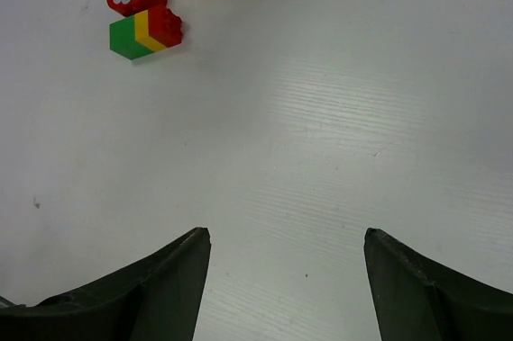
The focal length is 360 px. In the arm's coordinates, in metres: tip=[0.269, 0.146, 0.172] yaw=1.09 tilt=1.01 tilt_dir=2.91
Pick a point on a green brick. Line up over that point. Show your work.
Green brick: at (124, 45)
Going straight down, the gripper lands at: (361, 230)
Error right in the picture ~ -0.252 m
Error up in the picture ~ 0.206 m
Picture right, in the arm's axes = (cos(yaw), sin(yaw)) = (cos(1.09), sin(1.09)) = (0.462, 0.887)
Picture up, in the arm's axes = (-sin(yaw), cos(yaw)) = (-0.887, 0.462)
Move = error right * picture right + error up * picture up = -0.252 * (0.462, 0.887) + 0.206 * (-0.887, 0.462) = (-0.299, -0.128) m
Target = tip + move = (0.269, 0.146) + (-0.299, -0.128) = (-0.030, 0.018) m
Length of the move = sqrt((-0.299)**2 + (-0.128)**2) = 0.325 m
Lined up already (within 0.02 m)? 0.325 >= 0.02, so no
